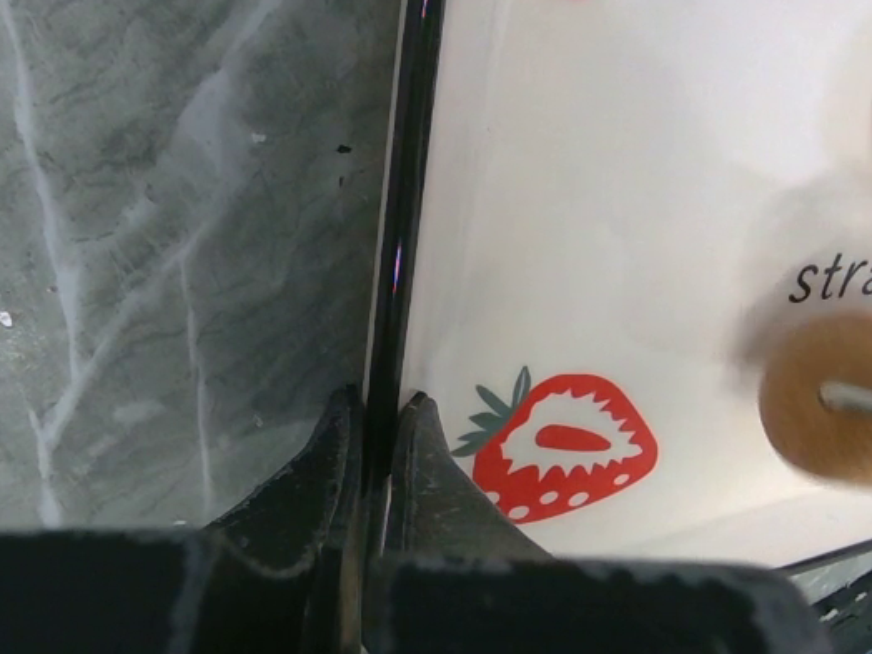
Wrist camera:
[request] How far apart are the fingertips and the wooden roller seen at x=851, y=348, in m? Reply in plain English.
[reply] 0.114 m.
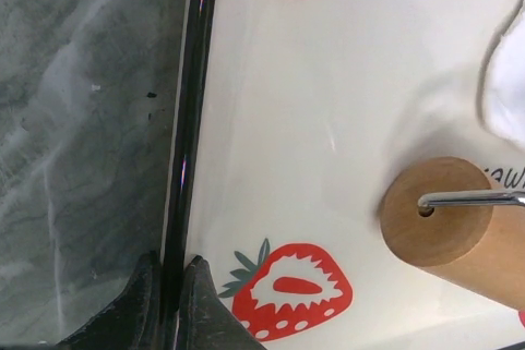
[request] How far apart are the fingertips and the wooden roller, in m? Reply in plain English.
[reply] 0.105 m.
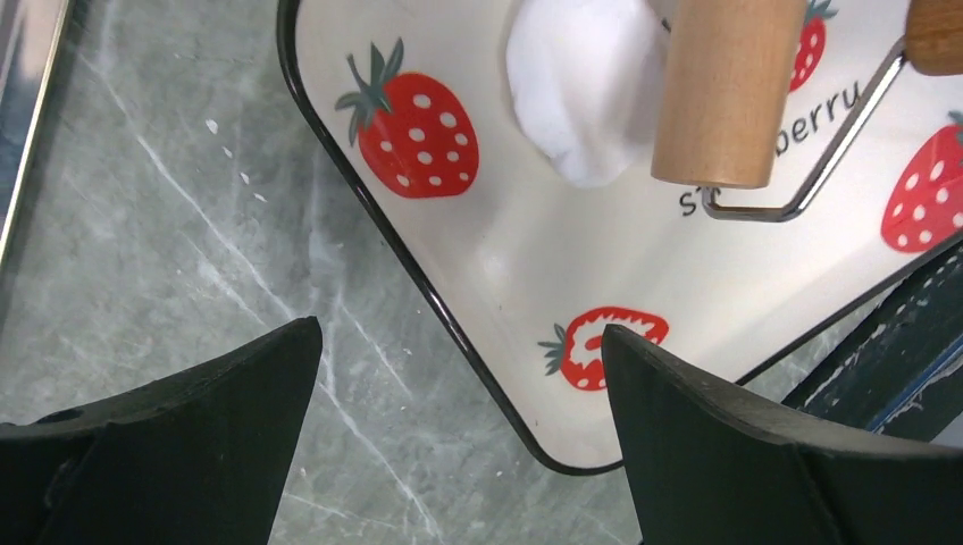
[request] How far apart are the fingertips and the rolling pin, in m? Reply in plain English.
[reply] 0.120 m.
